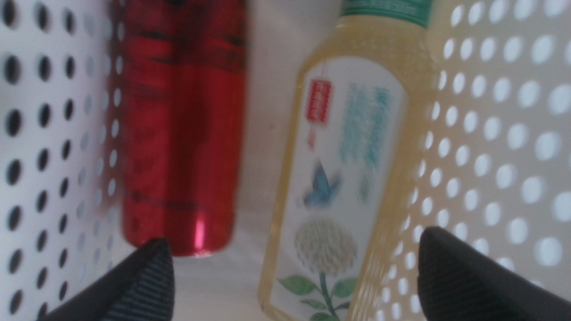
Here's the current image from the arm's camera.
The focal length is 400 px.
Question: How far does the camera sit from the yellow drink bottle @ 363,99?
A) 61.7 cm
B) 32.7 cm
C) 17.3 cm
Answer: C

